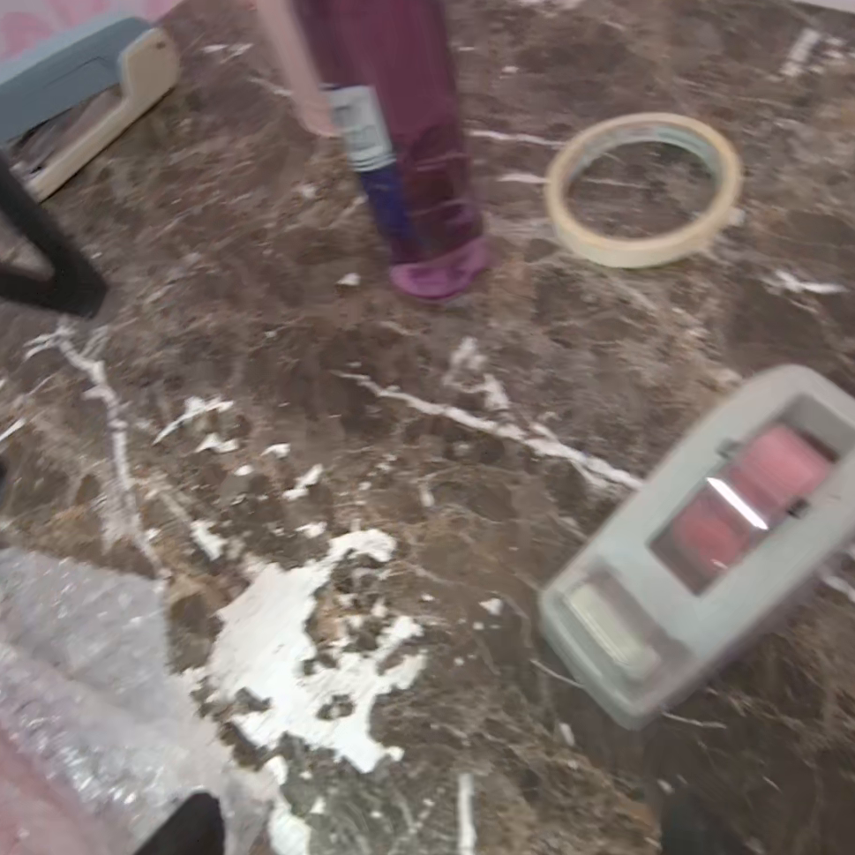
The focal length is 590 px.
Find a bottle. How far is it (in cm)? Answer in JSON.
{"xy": [366, 1], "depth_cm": 19.3}
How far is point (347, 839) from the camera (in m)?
0.209
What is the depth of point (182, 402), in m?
0.314
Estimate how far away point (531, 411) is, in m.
0.265
